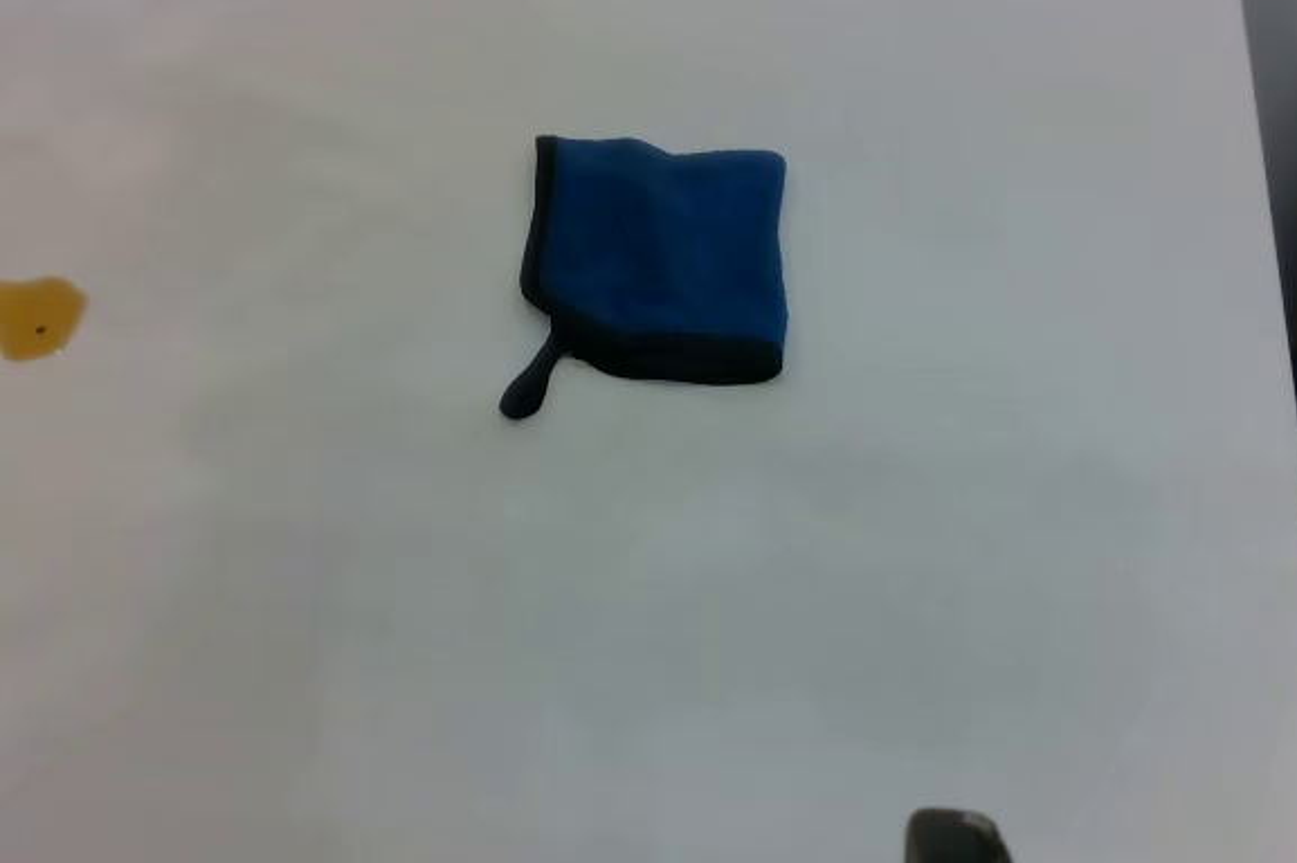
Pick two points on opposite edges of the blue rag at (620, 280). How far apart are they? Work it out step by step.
Physical size: about 11.2 cm
Endpoints: (519, 278), (782, 285)
Size in pixels = sqrt((782 - 519)^2 + (285 - 278)^2) = 263 px
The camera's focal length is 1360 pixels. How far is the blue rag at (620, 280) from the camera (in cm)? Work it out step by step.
Depth = focal length * physical size / size in pixels = 1360 * 11.2 / 263 = 57.9 cm
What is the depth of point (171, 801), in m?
0.483
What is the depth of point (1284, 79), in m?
0.868
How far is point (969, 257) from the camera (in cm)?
59.5
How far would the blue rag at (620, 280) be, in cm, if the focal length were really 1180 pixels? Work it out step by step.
Depth = focal length * physical size / size in pixels = 1180 * 11.2 / 263 = 50.3 cm
